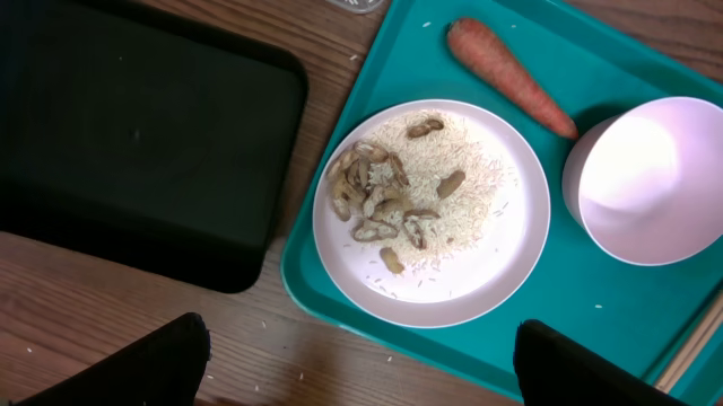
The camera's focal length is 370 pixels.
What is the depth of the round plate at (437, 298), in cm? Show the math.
Physical span ≈ 18.6 cm
Opposite edges: (313, 213), (549, 213)
Span in the image = 549 - 313 = 236 px
Depth = focal length * physical span / span in the image = 370 * 18.6 / 236 = 29.2 cm
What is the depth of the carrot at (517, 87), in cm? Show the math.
Physical span ≈ 12.2 cm
Opposite edges: (453, 23), (567, 137)
Span in the image = sqrt((567 - 453)^2 + (137 - 23)^2) = 161 px
Depth = focal length * physical span / span in the image = 370 * 12.2 / 161 = 28.0 cm
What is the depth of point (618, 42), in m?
0.266
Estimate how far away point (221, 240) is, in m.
0.313
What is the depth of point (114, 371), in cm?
6.3
